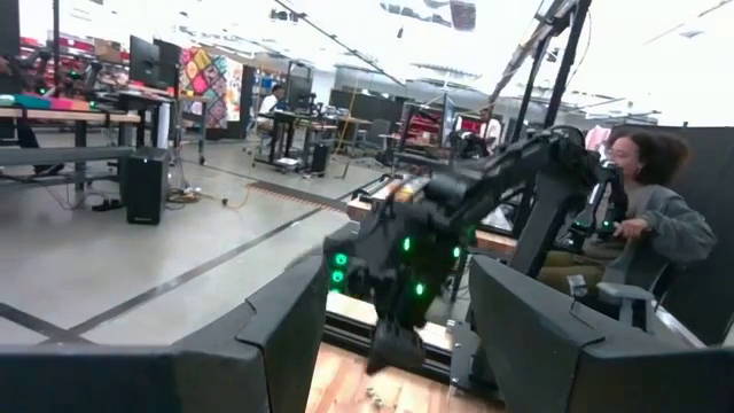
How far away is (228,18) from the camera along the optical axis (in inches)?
206.54

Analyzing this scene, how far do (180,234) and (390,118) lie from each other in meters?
3.475

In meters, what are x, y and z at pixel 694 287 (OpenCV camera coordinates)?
(2.562, 0.615, 2.892)

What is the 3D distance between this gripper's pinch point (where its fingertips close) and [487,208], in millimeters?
338

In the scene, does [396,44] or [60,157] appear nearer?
[60,157]

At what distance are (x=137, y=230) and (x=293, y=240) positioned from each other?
4.183 feet

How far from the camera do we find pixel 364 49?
5252 mm

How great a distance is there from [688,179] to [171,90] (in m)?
4.959

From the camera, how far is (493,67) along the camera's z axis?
498.2cm

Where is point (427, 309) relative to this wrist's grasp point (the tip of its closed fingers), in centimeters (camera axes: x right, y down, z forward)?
(5.8, 9.8, 32.6)

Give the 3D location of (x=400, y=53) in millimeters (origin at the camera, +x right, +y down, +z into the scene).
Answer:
(439, -2177, 5167)

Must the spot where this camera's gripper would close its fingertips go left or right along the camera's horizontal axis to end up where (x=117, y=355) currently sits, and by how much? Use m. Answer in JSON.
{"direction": "left", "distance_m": 0.034}

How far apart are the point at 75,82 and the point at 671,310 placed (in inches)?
211.66

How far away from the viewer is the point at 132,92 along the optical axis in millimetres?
3467

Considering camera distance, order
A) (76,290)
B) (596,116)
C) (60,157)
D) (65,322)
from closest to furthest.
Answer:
(65,322), (76,290), (60,157), (596,116)

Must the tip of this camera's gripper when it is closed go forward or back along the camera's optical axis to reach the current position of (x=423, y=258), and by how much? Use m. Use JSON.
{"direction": "forward", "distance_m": 0.294}

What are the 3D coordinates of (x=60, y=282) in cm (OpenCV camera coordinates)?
(-179.6, 42.7, 213.2)

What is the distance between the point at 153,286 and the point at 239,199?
6.900 feet

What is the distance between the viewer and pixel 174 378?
35 mm

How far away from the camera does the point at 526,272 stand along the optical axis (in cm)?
56.7

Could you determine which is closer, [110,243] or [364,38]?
[110,243]

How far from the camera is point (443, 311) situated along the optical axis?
2420 mm

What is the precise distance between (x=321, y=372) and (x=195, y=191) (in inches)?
156.68

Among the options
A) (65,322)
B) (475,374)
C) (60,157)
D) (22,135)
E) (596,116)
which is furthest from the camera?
(596,116)

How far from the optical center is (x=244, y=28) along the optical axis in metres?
5.342

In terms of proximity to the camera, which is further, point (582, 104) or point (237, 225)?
point (582, 104)

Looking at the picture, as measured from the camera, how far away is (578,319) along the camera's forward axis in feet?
0.222
